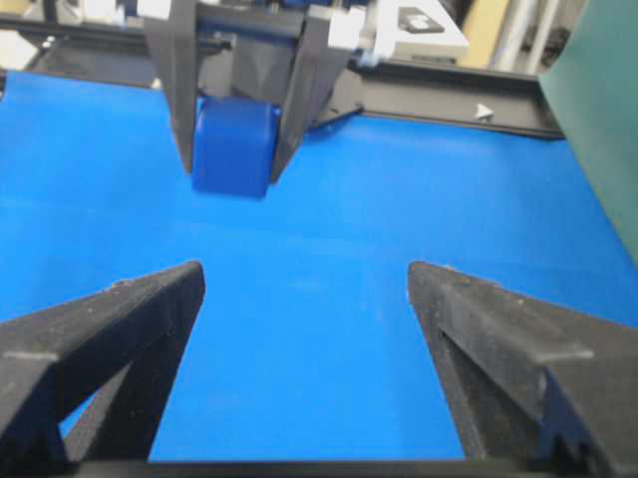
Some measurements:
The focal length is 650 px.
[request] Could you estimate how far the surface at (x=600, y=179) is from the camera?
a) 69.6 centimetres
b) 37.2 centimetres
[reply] a) 69.6 centimetres
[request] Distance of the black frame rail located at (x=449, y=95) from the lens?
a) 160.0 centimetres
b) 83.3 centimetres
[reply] b) 83.3 centimetres
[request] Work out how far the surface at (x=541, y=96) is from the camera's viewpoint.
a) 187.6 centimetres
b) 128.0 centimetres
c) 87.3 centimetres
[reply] c) 87.3 centimetres
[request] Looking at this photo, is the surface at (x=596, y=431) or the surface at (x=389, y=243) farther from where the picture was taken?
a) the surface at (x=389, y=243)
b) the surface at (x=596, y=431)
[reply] a) the surface at (x=389, y=243)
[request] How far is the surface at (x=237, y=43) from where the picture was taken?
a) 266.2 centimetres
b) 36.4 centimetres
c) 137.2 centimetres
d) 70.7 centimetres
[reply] d) 70.7 centimetres
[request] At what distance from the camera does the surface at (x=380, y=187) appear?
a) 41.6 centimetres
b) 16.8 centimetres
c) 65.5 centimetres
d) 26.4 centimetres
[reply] c) 65.5 centimetres
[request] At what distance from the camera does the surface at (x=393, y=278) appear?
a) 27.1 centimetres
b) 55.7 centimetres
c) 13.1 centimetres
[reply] b) 55.7 centimetres
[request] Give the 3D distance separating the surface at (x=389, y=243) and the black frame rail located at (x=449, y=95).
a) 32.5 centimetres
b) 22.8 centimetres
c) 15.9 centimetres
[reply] a) 32.5 centimetres
